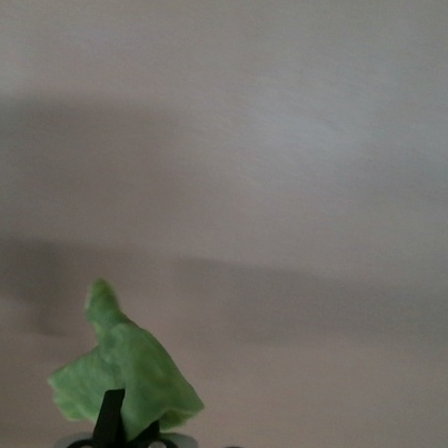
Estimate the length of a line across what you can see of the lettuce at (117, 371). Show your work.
Actual size ≈ 5.0 cm
Edges: (66, 416), (156, 339)
Size in pixels = sqrt((156 - 66)^2 + (416 - 339)^2) = 118 px
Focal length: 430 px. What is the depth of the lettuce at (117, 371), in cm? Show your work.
Depth = focal length * actual size / size in pixels = 430 * 5.0 / 118 = 18.2 cm
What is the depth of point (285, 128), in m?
0.276
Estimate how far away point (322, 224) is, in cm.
29.3
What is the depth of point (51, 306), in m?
0.314
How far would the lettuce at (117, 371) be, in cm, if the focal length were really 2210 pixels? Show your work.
Depth = focal length * actual size / size in pixels = 2210 * 5.0 / 118 = 93.6 cm
